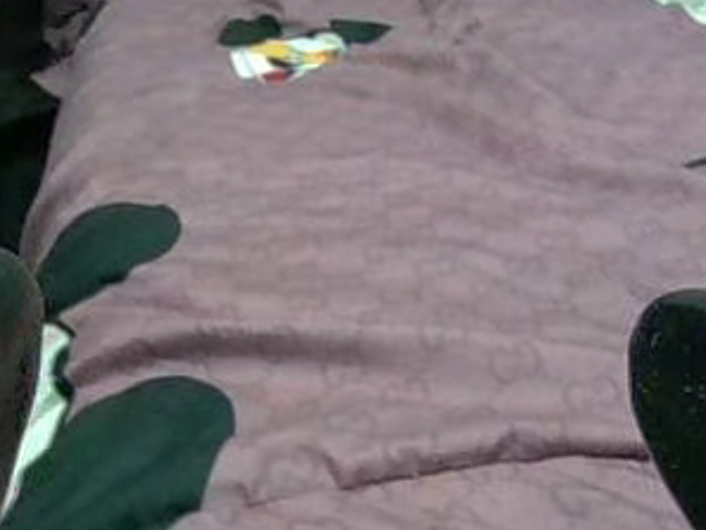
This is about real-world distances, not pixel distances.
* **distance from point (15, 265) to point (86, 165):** 46.6 cm
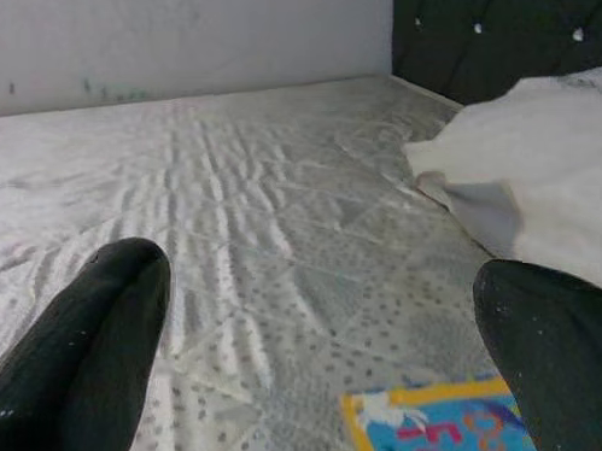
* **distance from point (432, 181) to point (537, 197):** 20.6 cm
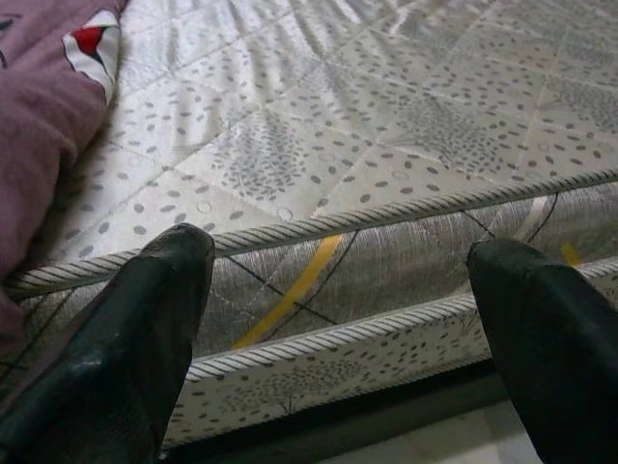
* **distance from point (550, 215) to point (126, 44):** 40.2 cm
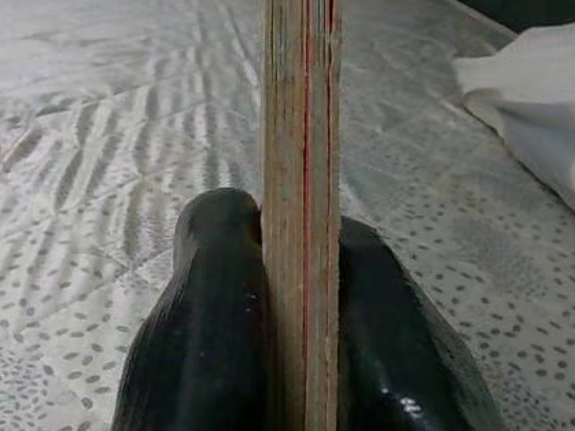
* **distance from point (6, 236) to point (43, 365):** 14.7 cm
